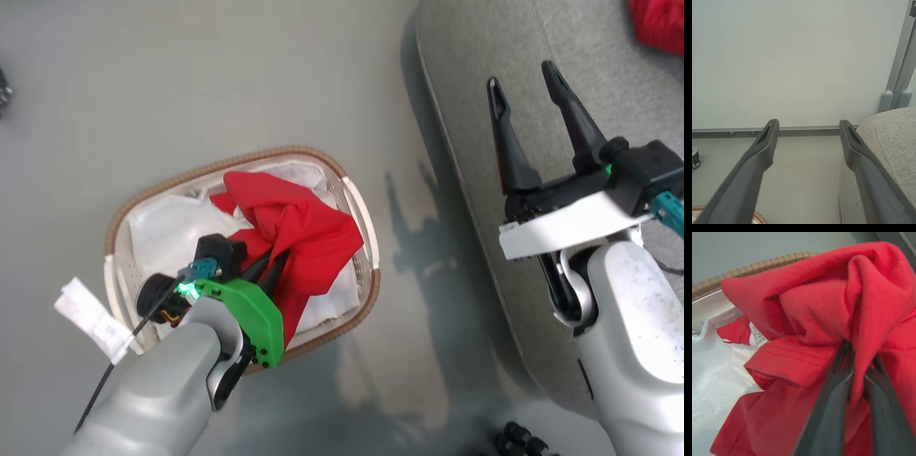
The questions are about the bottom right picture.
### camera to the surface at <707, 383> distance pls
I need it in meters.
0.259

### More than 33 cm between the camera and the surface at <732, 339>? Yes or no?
no

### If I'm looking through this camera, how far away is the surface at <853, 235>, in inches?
16.8

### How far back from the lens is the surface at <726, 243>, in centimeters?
37.7

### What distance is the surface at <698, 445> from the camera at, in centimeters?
24.7

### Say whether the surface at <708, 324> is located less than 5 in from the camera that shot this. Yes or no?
no

